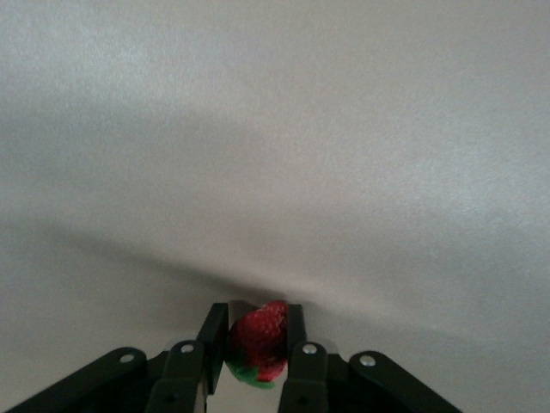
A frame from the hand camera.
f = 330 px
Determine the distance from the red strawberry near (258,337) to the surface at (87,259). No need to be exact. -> 9 centimetres.
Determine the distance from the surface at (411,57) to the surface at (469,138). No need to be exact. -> 4 centimetres.
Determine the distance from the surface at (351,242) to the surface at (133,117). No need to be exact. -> 12 centimetres.
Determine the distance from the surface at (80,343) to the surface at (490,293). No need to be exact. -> 20 centimetres.
